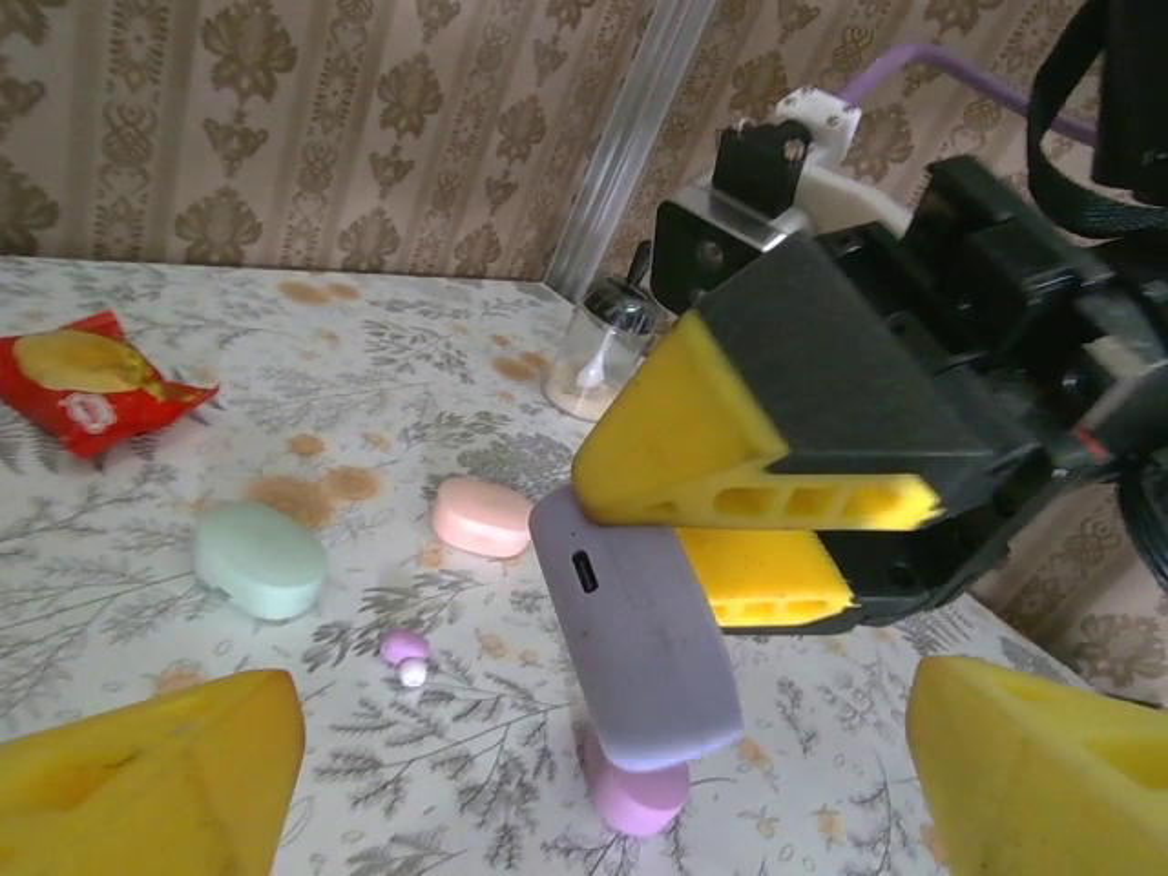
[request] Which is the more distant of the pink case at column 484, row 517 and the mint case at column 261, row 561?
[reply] the pink case
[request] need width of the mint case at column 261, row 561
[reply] around 6.0 centimetres
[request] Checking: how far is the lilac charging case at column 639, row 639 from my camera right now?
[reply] around 11.9 centimetres
